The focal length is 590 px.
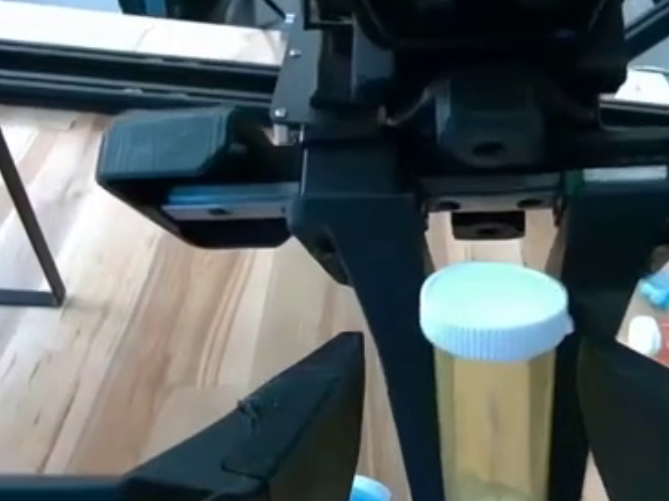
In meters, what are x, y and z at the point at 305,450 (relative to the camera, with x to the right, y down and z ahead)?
(-0.003, 0.022, 0.067)

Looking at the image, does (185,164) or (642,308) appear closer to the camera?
(185,164)

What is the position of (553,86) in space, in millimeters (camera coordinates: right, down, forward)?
(50, -38, 130)

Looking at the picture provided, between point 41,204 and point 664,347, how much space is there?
0.43 metres

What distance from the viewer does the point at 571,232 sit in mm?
127

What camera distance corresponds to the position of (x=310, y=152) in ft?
0.45

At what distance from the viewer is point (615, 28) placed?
0.401 ft

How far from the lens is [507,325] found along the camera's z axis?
0.322ft

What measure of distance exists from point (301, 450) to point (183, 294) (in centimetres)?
33.2

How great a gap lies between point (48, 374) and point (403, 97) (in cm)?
28.6

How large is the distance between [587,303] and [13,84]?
52.1cm

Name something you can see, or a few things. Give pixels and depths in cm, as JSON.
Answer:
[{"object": "yellow medicine bottle", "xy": [491, 429], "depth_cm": 10.6}]

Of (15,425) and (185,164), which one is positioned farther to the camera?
(15,425)

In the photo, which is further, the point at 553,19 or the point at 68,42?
the point at 68,42

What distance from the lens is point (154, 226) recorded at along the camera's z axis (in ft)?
1.41

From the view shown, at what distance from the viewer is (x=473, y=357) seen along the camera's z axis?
10.2cm

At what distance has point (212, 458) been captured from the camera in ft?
0.21

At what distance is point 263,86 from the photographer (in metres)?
0.54
